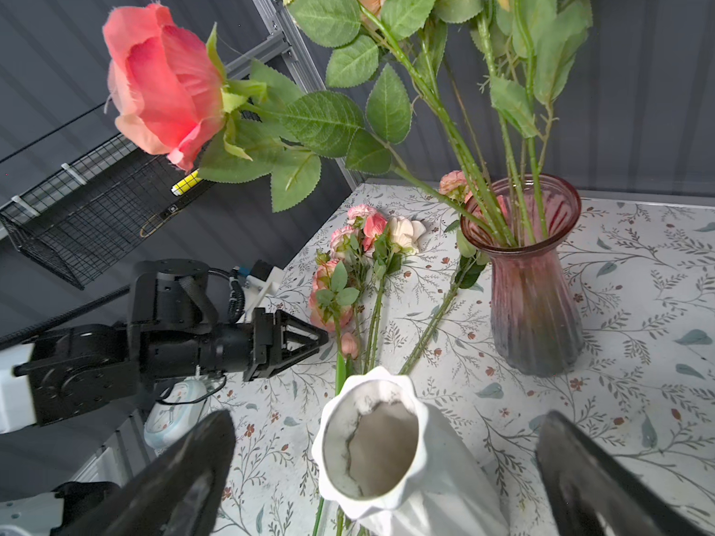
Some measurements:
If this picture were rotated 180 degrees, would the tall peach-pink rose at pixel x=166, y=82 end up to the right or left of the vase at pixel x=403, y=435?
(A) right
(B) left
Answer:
A
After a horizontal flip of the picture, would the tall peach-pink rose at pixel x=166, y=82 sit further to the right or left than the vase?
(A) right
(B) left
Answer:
A
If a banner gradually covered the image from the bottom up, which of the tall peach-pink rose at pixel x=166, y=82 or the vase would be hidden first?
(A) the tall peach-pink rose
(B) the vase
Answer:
B
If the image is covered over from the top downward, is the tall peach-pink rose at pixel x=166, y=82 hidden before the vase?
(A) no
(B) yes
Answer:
B
